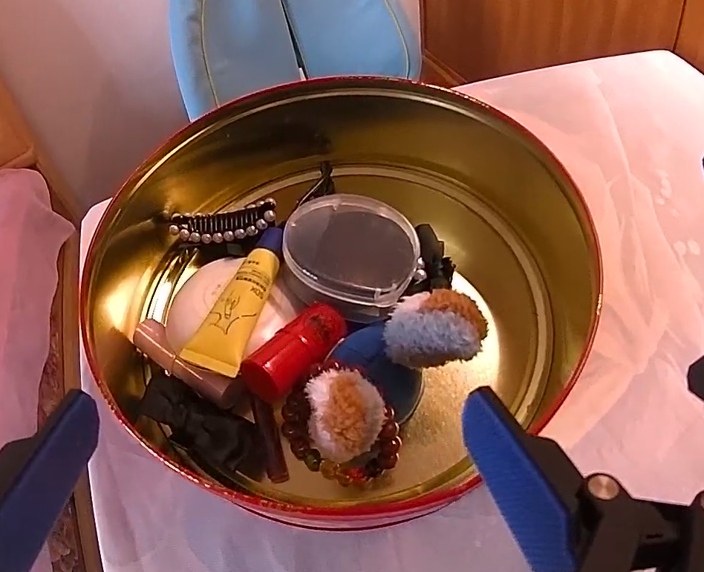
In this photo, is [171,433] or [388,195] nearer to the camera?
[171,433]

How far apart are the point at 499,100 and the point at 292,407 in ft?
1.154

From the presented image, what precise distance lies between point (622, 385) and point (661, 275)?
9.9cm

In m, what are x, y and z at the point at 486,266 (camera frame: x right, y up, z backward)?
(0.089, 0.012, -0.293)

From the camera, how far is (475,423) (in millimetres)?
109

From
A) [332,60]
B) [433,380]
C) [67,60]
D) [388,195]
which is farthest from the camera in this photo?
[67,60]

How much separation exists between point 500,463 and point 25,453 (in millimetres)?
101

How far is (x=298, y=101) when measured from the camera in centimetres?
29.5

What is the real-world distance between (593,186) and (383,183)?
177mm

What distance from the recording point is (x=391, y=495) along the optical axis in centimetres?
21.6

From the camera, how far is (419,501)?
14.1cm

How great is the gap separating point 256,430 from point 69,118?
1.053 metres

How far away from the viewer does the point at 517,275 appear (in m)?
0.285

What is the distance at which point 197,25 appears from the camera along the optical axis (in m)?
0.577

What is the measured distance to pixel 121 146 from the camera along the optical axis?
1.038 metres

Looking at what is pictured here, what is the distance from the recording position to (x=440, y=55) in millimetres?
1127

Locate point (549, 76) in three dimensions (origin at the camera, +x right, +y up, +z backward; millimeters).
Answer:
(224, 222, -430)

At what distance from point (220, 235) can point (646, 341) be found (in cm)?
29.0

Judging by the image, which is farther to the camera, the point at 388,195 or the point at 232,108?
the point at 388,195

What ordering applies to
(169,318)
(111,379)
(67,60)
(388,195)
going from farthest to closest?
(67,60), (388,195), (169,318), (111,379)

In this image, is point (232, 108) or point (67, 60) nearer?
point (232, 108)

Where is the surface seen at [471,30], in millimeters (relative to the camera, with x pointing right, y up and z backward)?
(306, 597, -941)

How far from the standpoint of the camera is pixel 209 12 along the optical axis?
1.897ft
